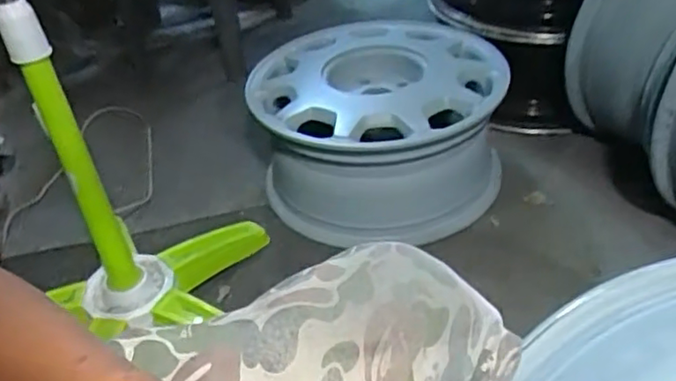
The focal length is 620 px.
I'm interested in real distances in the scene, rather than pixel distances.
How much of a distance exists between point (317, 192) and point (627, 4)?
0.546 metres

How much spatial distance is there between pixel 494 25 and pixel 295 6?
1270 mm

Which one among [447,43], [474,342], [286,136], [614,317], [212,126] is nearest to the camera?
[474,342]

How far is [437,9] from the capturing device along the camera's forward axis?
1271 millimetres

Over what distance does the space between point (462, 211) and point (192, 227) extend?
46.4 cm

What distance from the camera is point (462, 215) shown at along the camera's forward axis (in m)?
1.005

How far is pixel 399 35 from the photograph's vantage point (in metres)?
1.184

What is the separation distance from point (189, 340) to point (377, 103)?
699mm

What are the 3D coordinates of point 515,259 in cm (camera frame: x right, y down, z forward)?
(29.6, 11.5, 102.6)

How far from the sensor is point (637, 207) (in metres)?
1.007

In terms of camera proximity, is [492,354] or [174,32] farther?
[174,32]

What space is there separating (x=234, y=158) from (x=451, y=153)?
0.552m

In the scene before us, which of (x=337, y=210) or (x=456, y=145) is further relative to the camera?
(x=337, y=210)

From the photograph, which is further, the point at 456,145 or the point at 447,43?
the point at 447,43

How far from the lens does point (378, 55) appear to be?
115.7 cm

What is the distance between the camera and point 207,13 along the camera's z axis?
1932mm

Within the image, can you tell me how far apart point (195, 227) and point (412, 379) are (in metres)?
0.804

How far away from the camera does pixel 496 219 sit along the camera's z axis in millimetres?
1034

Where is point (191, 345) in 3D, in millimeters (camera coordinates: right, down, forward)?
(-87, 92, 370)

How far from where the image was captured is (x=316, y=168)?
102.2 centimetres

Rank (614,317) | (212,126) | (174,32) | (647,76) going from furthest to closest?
(174,32) > (212,126) > (647,76) > (614,317)

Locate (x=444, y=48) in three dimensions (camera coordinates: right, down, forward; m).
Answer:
(0.191, -0.254, 1.111)

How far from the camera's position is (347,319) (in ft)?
1.138
